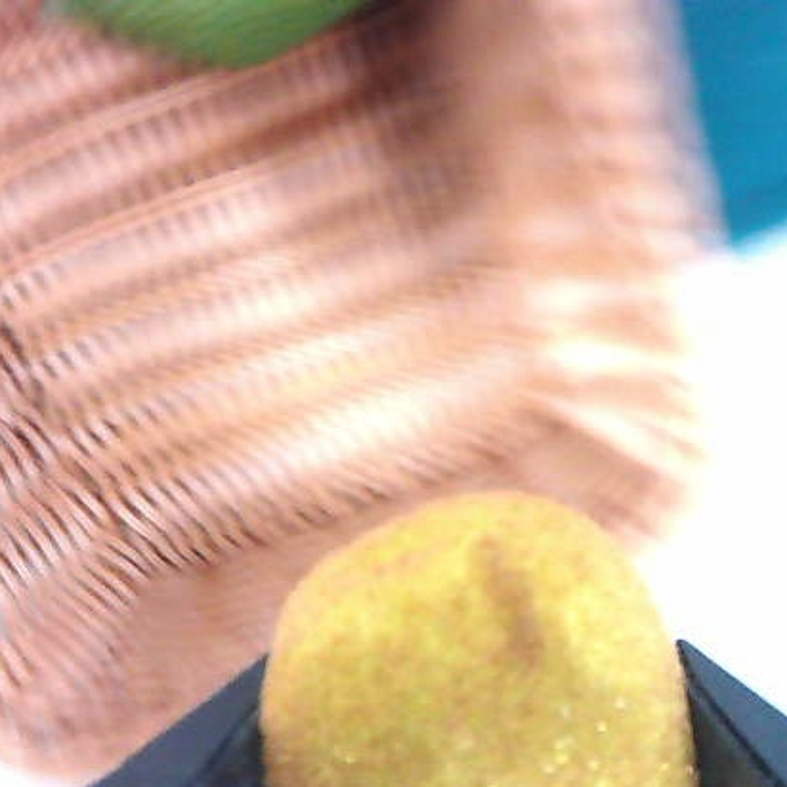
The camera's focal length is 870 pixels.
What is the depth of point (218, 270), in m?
0.241
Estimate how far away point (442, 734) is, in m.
0.090
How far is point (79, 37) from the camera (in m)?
0.222
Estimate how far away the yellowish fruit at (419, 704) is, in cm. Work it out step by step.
Real size ≈ 4.9 cm
Edge pixels: (260, 704), (686, 704)
Apparent size = 686 - 260 = 426 px
Distance = focal length * real size / apparent size = 870 * 4.9 / 426 = 10.0 cm
